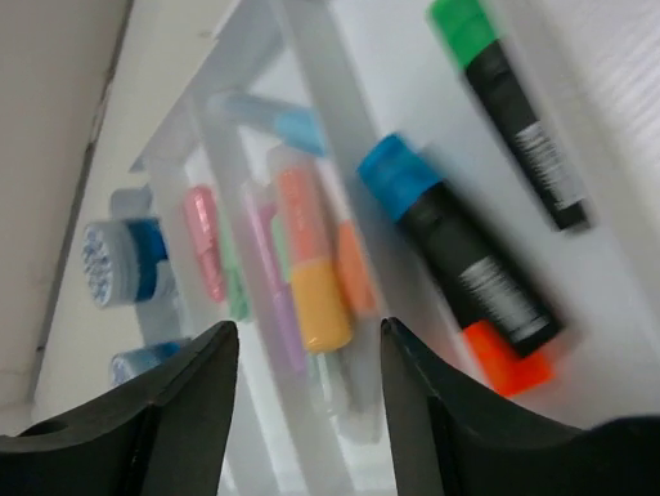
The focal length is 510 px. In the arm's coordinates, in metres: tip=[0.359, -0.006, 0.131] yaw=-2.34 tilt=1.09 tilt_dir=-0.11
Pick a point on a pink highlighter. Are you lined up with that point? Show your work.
Pink highlighter: at (200, 205)
Spot straight below the gripper: (472, 296)
Offset right in the picture ≈ -0.221 m
Offset up in the picture ≈ 0.040 m
Picture right, in the arm's axes = (cos(yaw), sin(yaw)) = (cos(-2.34), sin(-2.34)) = (-0.696, -0.718)
Picture up, in the arm's axes = (-sin(yaw), cos(yaw)) = (0.718, -0.696)
Move = offset right × picture right + offset up × picture up = -0.221 × (-0.696, -0.718) + 0.040 × (0.718, -0.696) = (0.183, 0.131) m
Target = tip + move = (0.359, -0.006) + (0.183, 0.131) = (0.542, 0.125) m
Distance to move = √(0.183² + 0.131²) = 0.225 m
Lined up (within 0.02 m)? 0.225 ≥ 0.02, so no
